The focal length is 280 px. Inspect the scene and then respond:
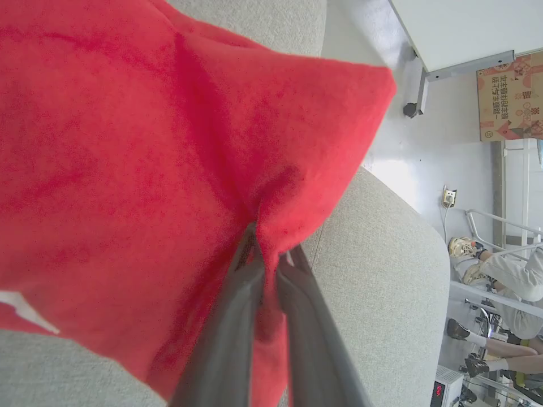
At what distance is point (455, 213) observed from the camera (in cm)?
177.7

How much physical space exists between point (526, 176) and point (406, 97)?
199.2 cm

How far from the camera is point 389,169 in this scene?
117.7 cm

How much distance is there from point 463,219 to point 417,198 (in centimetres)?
77.2

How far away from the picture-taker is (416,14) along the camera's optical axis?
0.970 m

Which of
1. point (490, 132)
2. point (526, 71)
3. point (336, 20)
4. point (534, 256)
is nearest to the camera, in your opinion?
point (336, 20)

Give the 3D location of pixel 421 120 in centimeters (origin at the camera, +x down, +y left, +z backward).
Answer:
(-40.7, -73.2, -137.7)

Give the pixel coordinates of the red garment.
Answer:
(94, 169)

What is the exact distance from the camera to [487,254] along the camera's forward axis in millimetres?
1666

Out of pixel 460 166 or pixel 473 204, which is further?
pixel 473 204

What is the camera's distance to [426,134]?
4.671ft

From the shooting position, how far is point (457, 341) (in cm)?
189.0

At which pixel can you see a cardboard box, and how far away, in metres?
(535,96), 1.789 metres

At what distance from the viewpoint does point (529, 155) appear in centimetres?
234.2

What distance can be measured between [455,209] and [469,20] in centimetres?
117.0

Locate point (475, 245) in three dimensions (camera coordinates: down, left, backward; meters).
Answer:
(0.257, -1.258, -1.749)

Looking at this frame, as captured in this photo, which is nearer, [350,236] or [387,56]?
[350,236]

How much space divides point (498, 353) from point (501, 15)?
2007 mm

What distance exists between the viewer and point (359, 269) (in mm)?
350
